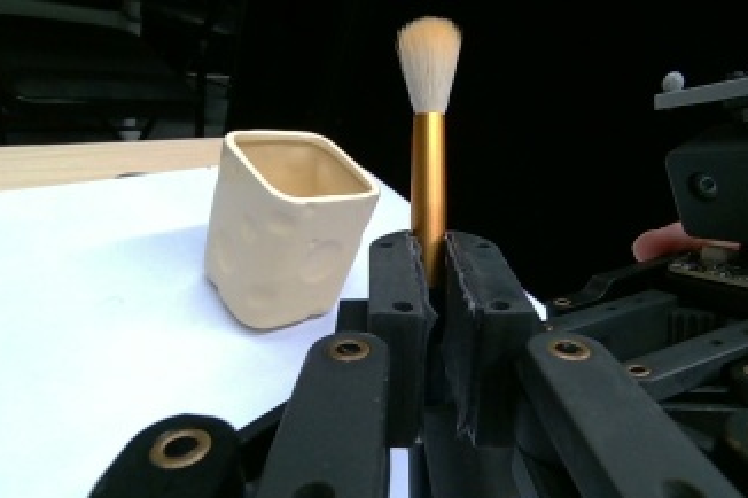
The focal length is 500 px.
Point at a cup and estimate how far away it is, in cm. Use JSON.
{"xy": [290, 226], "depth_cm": 28.1}
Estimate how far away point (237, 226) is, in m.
0.300
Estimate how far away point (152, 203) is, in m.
0.406
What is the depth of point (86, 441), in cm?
24.2
